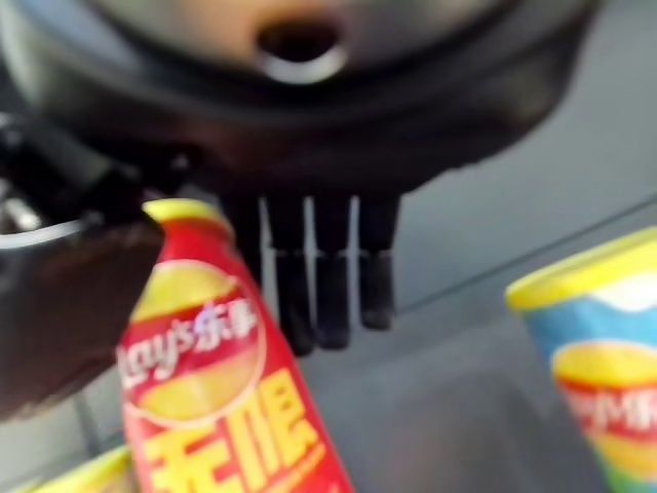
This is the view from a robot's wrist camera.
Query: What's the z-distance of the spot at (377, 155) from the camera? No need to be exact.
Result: I'd estimate 0.06 m.
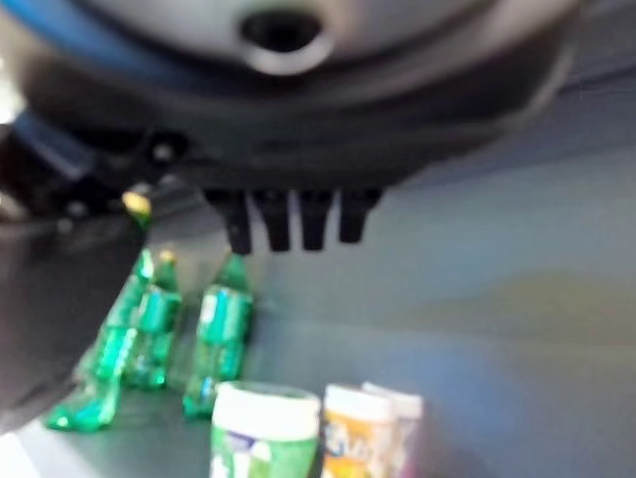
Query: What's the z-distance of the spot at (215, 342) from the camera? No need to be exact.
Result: I'd estimate 0.38 m.
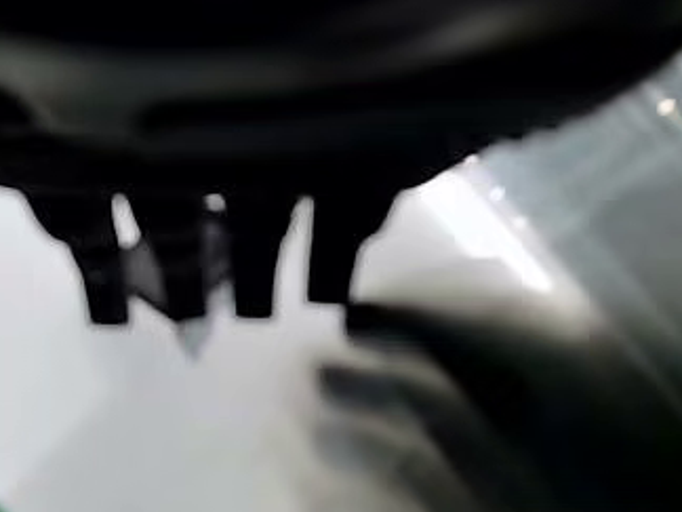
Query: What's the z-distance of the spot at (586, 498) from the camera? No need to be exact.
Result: I'd estimate 0.10 m.
